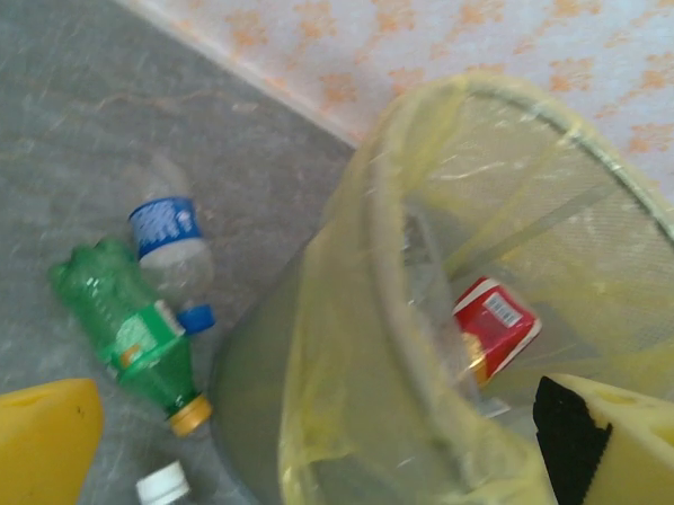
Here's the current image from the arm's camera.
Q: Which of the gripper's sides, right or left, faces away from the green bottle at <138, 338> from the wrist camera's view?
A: right
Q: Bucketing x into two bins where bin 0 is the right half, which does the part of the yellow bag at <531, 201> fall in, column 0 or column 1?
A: column 0
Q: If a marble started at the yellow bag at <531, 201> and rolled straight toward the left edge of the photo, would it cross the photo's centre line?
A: yes
